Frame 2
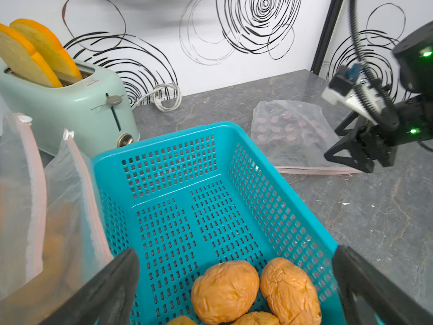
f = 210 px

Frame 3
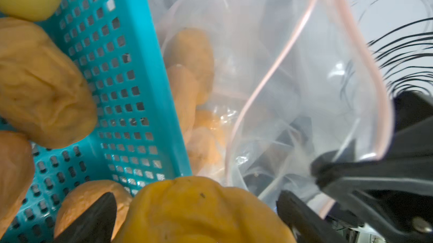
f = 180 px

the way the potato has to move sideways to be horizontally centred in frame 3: right.
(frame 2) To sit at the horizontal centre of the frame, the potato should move left.
